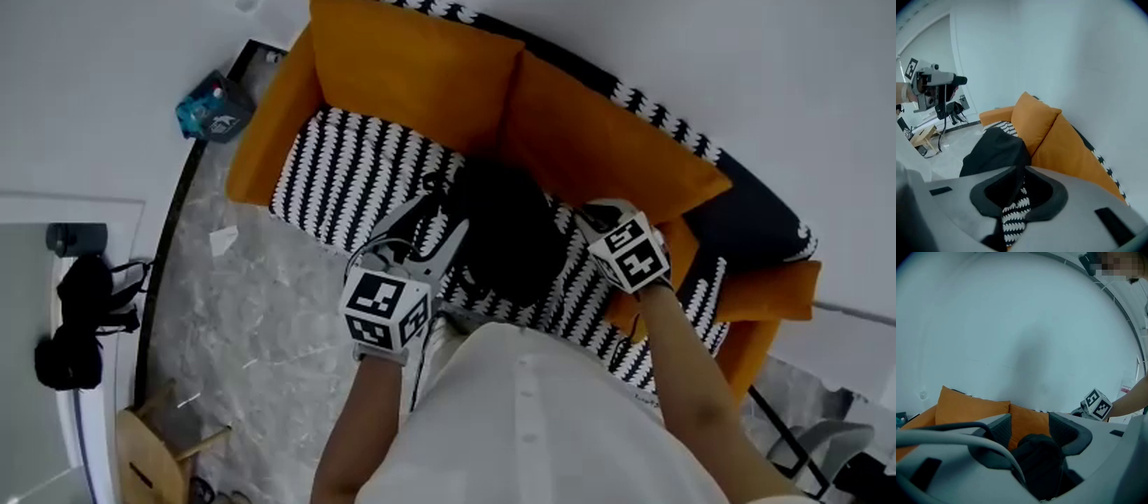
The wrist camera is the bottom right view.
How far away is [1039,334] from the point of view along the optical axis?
0.500 m

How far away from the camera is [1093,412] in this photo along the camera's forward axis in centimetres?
15.5

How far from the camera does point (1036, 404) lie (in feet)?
1.901

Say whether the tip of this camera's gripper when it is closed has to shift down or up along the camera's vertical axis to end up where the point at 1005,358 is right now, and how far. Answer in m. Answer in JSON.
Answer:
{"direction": "up", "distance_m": 0.187}

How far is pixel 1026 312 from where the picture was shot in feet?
1.522

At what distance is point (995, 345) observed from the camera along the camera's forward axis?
0.496m

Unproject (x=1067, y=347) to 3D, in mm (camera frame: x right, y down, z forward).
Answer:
(374, -254, 524)

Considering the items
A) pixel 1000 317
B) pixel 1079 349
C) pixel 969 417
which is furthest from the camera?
pixel 1079 349

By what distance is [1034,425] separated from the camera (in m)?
0.408

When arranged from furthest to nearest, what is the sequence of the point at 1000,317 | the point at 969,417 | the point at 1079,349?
the point at 1079,349 > the point at 1000,317 > the point at 969,417

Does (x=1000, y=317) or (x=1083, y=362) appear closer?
(x=1000, y=317)

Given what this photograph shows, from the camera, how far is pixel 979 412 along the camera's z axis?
1.306ft

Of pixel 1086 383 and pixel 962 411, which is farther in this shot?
pixel 1086 383

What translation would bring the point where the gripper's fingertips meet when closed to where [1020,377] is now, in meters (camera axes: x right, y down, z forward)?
(-0.031, -0.055, 0.432)

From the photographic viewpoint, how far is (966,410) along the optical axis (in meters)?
0.385

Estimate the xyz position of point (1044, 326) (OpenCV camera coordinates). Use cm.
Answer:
(16.3, -40.0, 49.0)

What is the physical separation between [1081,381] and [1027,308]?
2.609 ft

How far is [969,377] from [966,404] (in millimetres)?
215

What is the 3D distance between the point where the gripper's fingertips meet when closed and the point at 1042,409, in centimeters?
54.8

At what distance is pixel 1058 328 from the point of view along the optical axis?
0.496m

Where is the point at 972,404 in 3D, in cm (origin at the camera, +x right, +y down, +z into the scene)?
(-30.7, 16.3, 41.1)

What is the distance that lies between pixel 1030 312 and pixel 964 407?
0.811 metres

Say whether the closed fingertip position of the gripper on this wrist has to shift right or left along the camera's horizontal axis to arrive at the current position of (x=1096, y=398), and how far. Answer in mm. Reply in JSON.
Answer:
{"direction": "right", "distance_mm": 220}

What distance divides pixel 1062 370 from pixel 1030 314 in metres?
0.510

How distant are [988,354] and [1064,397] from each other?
715mm

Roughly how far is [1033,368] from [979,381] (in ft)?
1.360

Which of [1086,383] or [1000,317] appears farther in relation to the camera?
[1086,383]
